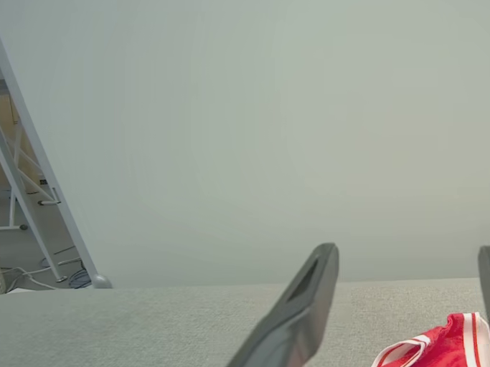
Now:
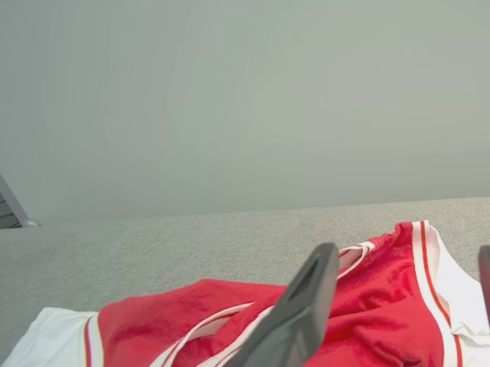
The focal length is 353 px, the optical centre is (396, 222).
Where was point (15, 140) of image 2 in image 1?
[95, 204]
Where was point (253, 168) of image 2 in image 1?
[304, 236]
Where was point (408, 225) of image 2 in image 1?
[460, 316]
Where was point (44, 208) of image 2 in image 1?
[112, 264]
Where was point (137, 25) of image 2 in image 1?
[214, 111]
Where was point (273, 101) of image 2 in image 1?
[327, 177]
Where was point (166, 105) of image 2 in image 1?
[231, 178]
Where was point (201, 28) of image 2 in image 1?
[269, 114]
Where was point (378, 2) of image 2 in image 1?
[426, 93]
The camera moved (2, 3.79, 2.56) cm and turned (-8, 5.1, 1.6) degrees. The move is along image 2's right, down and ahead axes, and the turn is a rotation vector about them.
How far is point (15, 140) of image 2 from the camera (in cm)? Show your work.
Same point in image 1: (95, 204)
Lens distortion: too large to triangulate
Depth ~ 61.9 cm
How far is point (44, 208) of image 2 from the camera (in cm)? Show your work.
Same point in image 1: (112, 264)
Lens distortion: too large to triangulate
Depth ~ 69.4 cm
